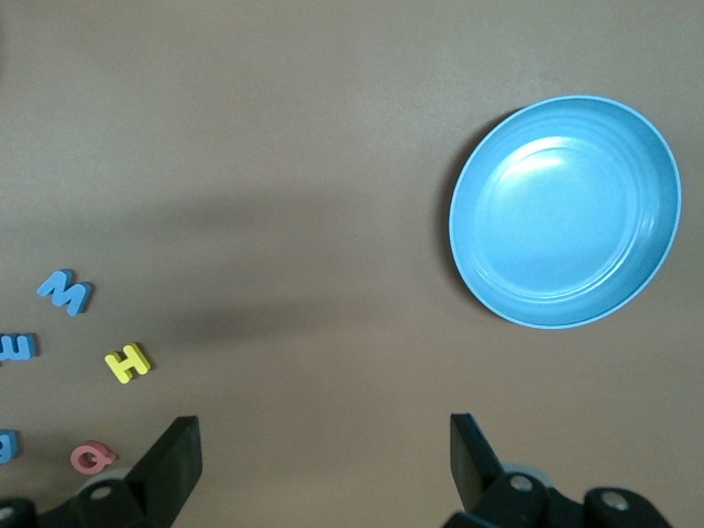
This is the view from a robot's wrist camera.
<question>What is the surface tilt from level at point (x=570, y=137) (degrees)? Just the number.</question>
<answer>11</answer>
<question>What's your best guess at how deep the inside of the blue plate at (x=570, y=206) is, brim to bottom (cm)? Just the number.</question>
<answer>2.2</answer>
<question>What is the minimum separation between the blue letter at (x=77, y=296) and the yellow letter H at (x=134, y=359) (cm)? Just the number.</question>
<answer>4.5</answer>
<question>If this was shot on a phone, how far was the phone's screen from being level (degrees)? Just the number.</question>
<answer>13</answer>
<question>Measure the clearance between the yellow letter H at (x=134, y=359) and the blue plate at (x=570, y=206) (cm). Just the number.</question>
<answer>29.6</answer>
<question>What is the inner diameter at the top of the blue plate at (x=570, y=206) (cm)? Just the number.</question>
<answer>18.9</answer>
